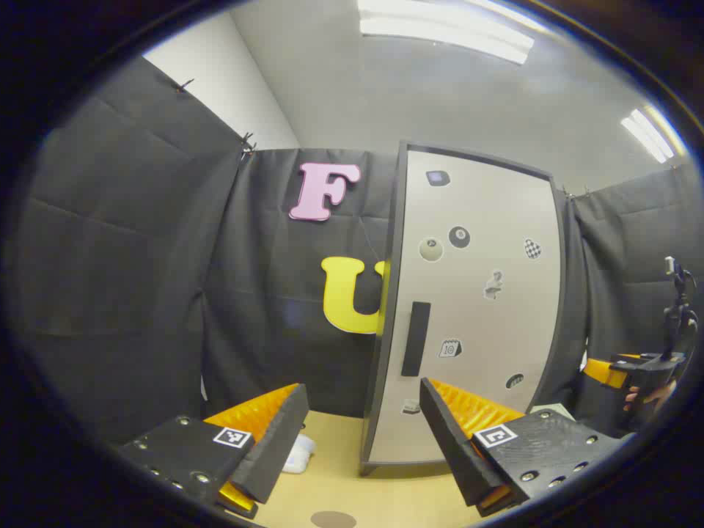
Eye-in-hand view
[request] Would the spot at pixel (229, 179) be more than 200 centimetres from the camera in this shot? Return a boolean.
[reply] false
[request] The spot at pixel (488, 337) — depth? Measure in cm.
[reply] approx. 35.7 centimetres
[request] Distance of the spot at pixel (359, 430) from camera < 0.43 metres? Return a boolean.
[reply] false
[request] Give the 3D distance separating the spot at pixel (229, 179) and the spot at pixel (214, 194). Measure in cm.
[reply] approx. 14.4 centimetres
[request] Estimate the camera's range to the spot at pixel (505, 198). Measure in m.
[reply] approx. 0.385 metres
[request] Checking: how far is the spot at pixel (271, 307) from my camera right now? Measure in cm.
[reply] approx. 90.1 centimetres
